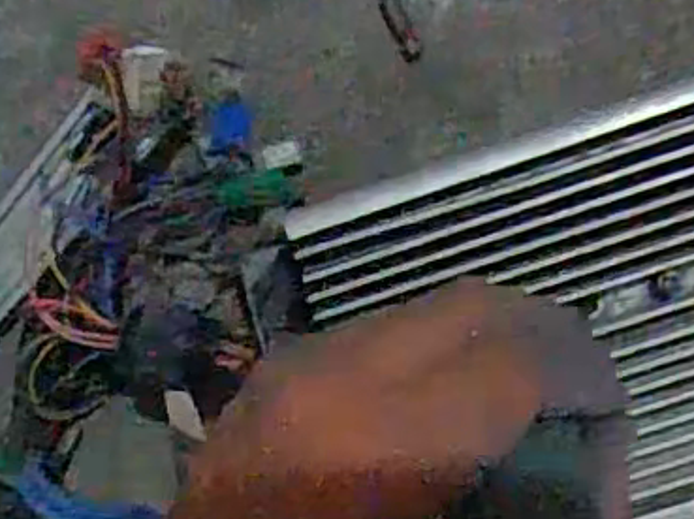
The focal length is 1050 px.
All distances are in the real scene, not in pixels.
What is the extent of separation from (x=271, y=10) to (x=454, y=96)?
3.22 inches

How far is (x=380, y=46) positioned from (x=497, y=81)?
49mm

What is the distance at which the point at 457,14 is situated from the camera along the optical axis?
16.44 inches

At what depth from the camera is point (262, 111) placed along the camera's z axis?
0.416m

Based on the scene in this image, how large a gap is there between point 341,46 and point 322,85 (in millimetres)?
17

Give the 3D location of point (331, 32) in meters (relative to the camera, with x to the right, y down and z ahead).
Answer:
(-0.006, -0.090, 0.420)

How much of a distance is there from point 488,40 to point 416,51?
2.9 centimetres

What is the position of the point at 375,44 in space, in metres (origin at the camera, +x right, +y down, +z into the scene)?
(0.011, -0.086, 0.420)

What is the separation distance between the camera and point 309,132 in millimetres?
419

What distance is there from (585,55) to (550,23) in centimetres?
1.9

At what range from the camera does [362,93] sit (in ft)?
1.382

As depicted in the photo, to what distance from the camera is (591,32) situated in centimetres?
40.9

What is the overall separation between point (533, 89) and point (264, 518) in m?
0.199

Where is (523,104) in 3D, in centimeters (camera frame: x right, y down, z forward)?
(7.1, -6.2, 42.0)

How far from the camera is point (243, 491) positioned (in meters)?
0.406

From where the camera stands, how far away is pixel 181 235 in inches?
16.07

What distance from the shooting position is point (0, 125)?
1.430 ft

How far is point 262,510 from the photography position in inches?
15.99
